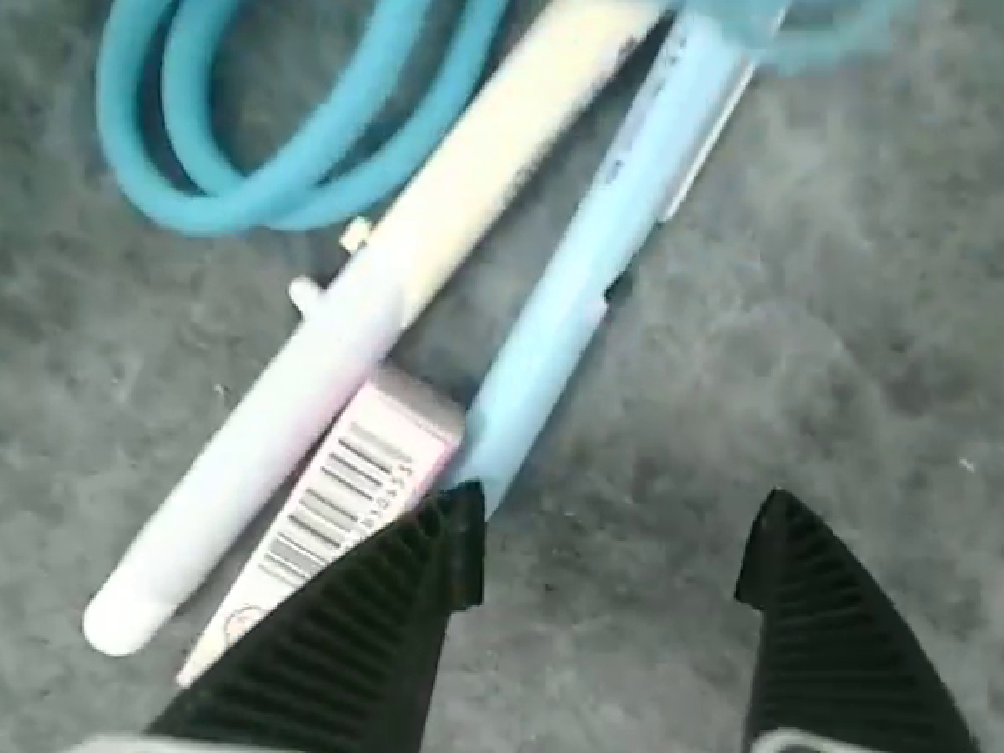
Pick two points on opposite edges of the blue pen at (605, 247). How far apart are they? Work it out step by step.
Real size: about 7.2 cm
Endpoints: (480, 481), (720, 35)
Size in pixels = sqrt((720 - 480)^2 + (481 - 35)^2) = 506 px
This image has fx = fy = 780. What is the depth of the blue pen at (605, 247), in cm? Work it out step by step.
Distance = focal length * real size / size in pixels = 780 * 7.2 / 506 = 11.1 cm
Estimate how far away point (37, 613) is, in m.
0.133
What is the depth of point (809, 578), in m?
0.104
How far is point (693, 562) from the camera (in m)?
0.132
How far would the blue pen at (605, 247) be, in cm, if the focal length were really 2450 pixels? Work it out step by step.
Distance = focal length * real size / size in pixels = 2450 * 7.2 / 506 = 34.9 cm
